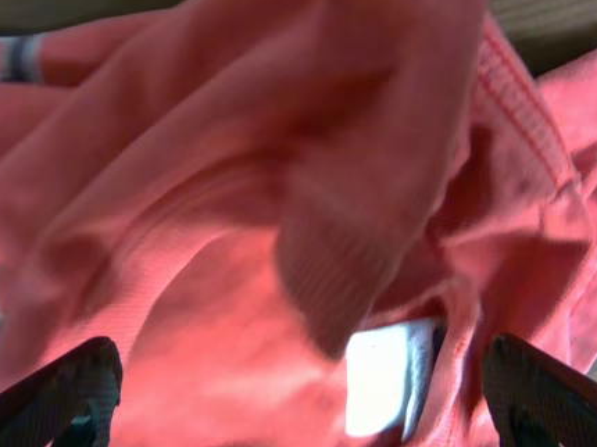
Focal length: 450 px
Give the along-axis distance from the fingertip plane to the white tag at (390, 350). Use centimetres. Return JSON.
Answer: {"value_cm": 3.3}
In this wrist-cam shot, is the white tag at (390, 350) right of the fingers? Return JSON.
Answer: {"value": true}
